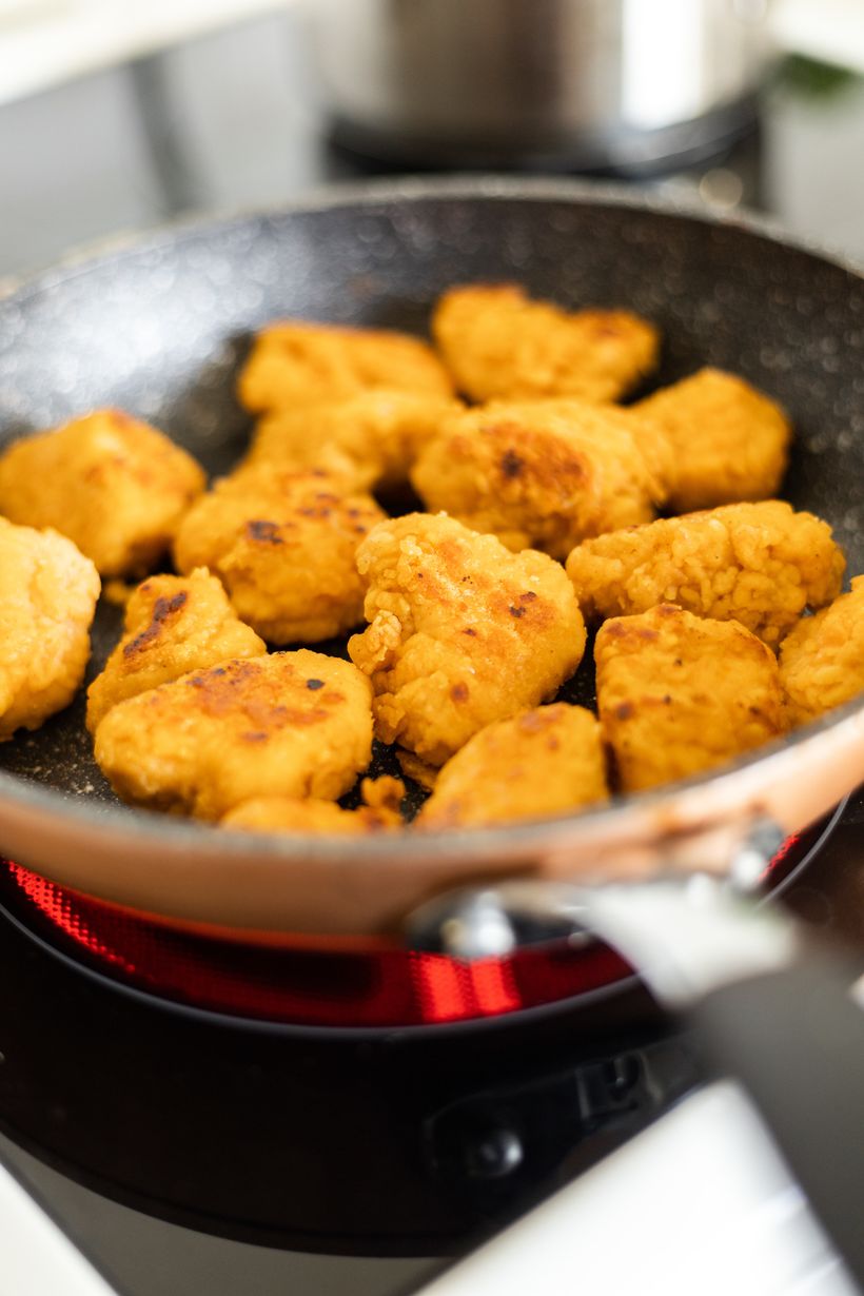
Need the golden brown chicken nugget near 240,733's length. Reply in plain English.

That's around 52 mm.

